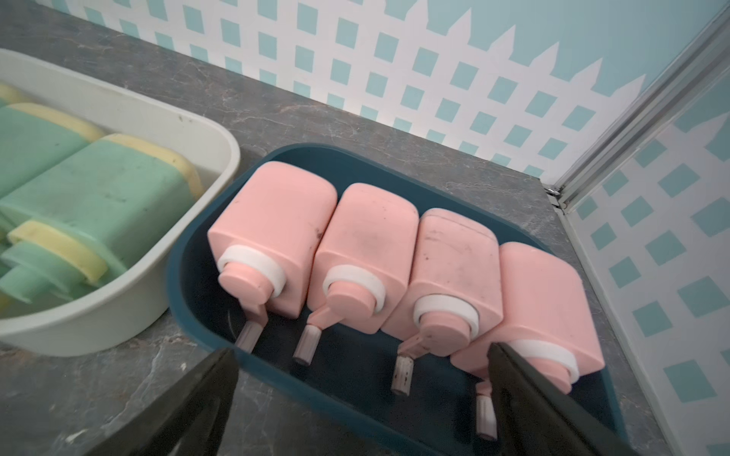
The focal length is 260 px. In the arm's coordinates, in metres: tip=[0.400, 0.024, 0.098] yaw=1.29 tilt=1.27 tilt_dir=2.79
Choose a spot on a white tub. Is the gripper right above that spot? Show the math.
White tub: pixel (82, 326)
Spot straight below the gripper: (327, 417)
Error right in the image ≈ -0.124 m
Error up in the image ≈ 0.017 m
Image right, in the arm's axes = (cos(yaw), sin(yaw)) = (cos(1.29), sin(1.29)) = (0.277, 0.961)
Image up, in the arm's axes = (-sin(yaw), cos(yaw)) = (-0.961, 0.277)
Move = error right · image right + error up · image up = -0.124 · (0.277, 0.961) + 0.017 · (-0.961, 0.277) = (-0.051, -0.114) m
Target = tip + move = (0.400, 0.024) + (-0.051, -0.114) = (0.349, -0.090) m
Distance to move = √((-0.051)² + (-0.114)²) = 0.125 m
Lined up (within 0.02 m)? 0.125 ≥ 0.02, so no
